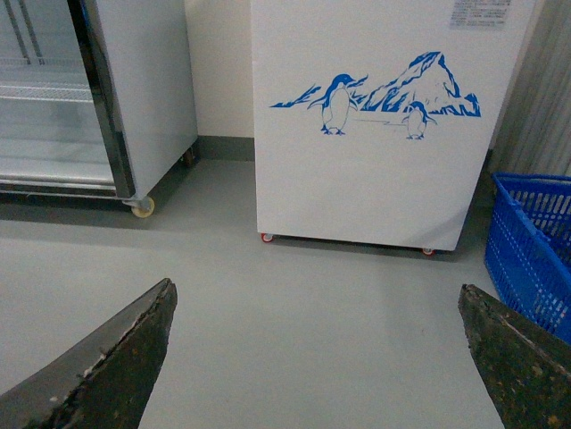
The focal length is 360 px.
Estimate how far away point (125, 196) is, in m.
0.937
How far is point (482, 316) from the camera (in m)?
0.089
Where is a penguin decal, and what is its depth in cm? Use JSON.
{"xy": [417, 118], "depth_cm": 72.9}
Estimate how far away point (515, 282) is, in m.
0.752
